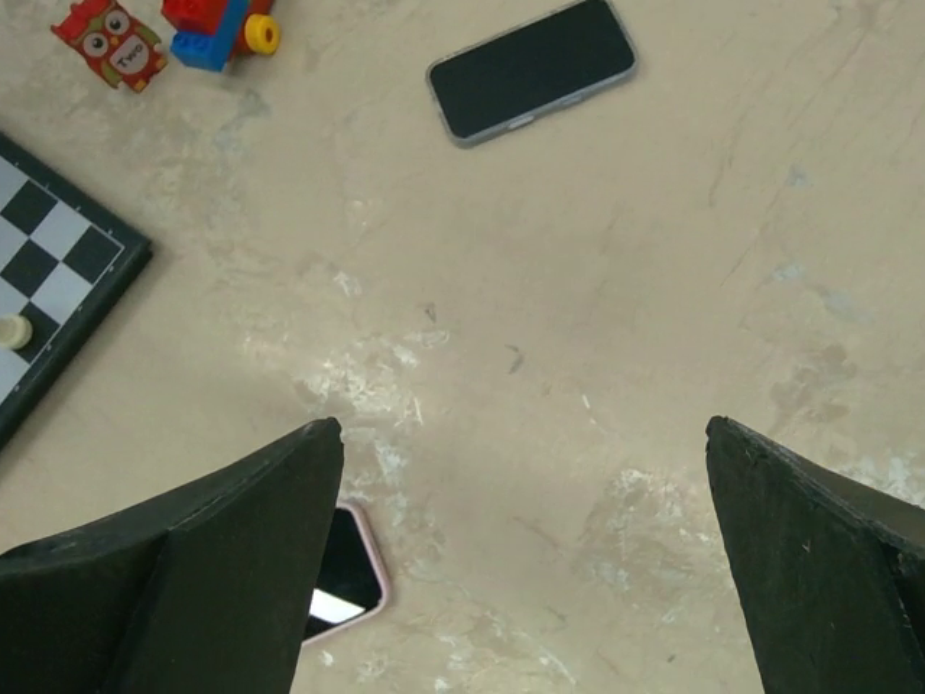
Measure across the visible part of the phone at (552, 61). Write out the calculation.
Actual size: about 15.0 cm
Opposite edges: (439, 110), (625, 31)
Size in pixels = sqrt((625 - 439)^2 + (110 - 31)^2) = 202 px
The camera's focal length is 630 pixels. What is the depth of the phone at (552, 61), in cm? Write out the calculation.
Depth = focal length * actual size / size in pixels = 630 * 15.0 / 202 = 46.8 cm
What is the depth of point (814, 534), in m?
0.093
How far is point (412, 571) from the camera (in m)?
0.408
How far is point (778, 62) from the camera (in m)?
0.454
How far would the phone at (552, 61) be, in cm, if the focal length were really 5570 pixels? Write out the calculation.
Depth = focal length * actual size / size in pixels = 5570 * 15.0 / 202 = 413.6 cm
